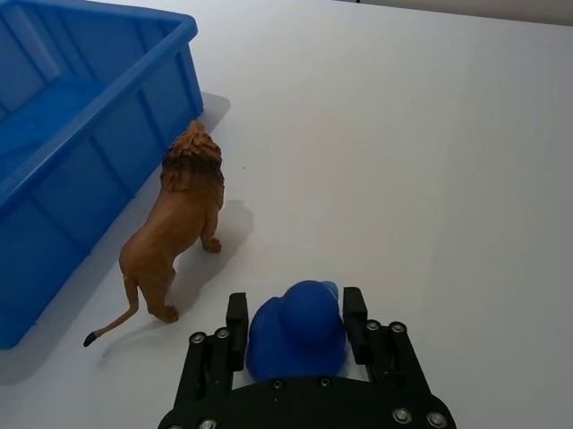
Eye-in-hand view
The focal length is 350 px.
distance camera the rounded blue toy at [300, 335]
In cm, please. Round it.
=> 15 cm.
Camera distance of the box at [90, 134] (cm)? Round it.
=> 19 cm.
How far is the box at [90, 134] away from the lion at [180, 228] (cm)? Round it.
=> 7 cm.
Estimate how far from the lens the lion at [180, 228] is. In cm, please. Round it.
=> 17 cm.
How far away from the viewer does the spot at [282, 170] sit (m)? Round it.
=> 0.25 m.
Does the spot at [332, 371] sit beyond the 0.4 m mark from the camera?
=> No.
